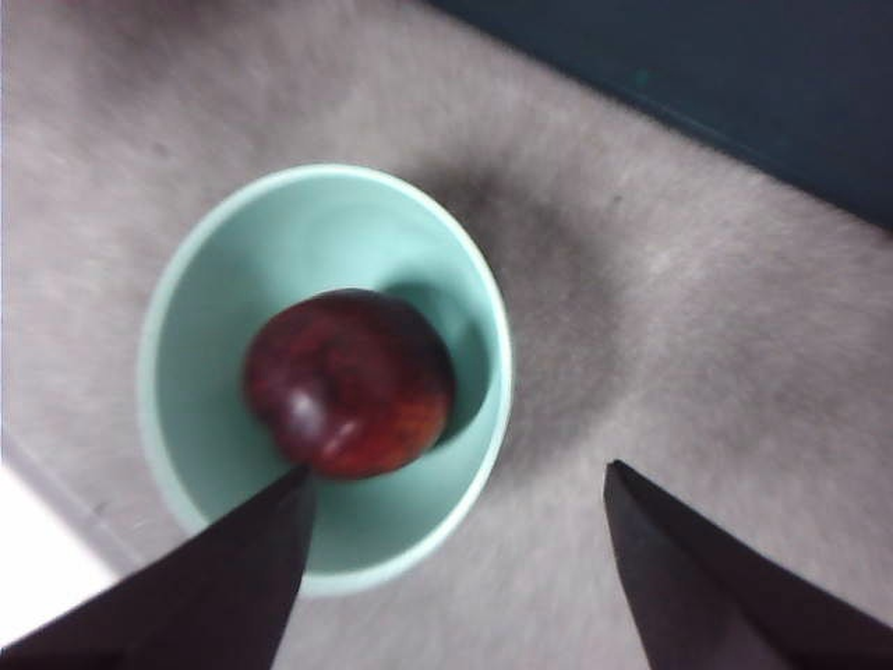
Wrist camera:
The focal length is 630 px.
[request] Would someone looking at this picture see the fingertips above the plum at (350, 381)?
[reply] no
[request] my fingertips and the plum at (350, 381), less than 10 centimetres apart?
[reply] yes
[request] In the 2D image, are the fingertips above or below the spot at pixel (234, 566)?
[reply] above
